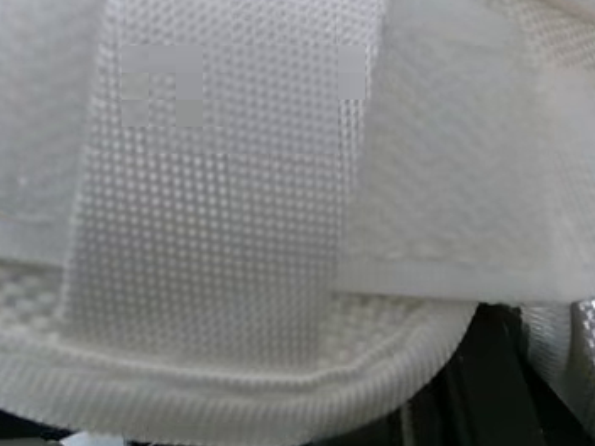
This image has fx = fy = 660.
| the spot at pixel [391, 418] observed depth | 6.3 centimeters |
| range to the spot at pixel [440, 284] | 5.6 centimeters |
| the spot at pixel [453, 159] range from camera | 5.7 centimeters |
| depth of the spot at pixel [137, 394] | 5.4 centimeters |
